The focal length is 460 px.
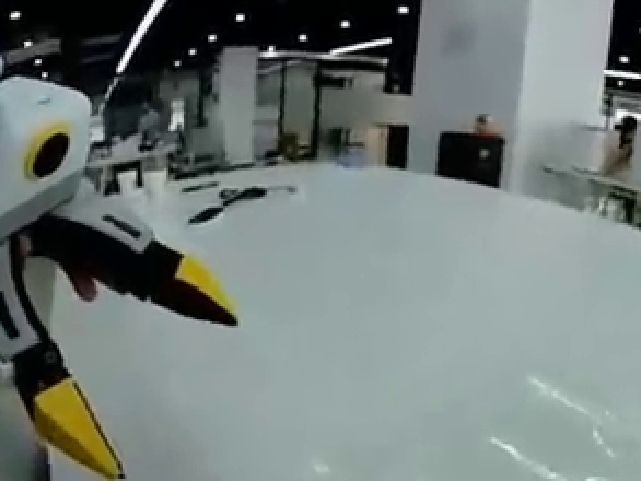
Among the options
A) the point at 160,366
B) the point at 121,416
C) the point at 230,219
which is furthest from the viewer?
the point at 230,219

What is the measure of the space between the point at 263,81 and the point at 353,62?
123.5 cm

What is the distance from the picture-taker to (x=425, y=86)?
9.927 ft

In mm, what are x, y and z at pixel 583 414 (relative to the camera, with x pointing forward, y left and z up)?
(279, -191, -124)

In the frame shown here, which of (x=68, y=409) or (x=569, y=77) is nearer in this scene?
(x=68, y=409)

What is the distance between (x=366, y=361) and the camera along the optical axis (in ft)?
1.216

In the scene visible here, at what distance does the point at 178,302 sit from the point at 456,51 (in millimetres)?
2981

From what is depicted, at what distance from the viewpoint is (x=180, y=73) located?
5.832 metres

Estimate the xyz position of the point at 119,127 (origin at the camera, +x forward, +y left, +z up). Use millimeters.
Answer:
(5585, 2693, 1592)

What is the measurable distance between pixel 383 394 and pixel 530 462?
120 millimetres

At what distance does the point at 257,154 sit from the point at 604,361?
6.076m

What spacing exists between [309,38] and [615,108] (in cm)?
409.1

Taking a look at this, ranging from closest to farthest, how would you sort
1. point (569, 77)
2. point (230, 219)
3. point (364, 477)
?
1. point (364, 477)
2. point (230, 219)
3. point (569, 77)

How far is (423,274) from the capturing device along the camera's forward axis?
1.887 ft

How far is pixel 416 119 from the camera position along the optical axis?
3.130 m

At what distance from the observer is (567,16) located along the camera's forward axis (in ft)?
7.807

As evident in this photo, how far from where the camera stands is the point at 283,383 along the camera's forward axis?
0.344 metres

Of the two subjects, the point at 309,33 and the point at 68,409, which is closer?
the point at 68,409

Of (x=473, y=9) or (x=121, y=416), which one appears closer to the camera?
(x=121, y=416)

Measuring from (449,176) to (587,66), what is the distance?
1.247 metres

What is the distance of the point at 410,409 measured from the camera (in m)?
0.302

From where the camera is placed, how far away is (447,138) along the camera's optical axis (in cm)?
268.6

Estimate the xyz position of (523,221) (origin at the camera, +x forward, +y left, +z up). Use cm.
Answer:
(90.6, -42.0, 5.1)
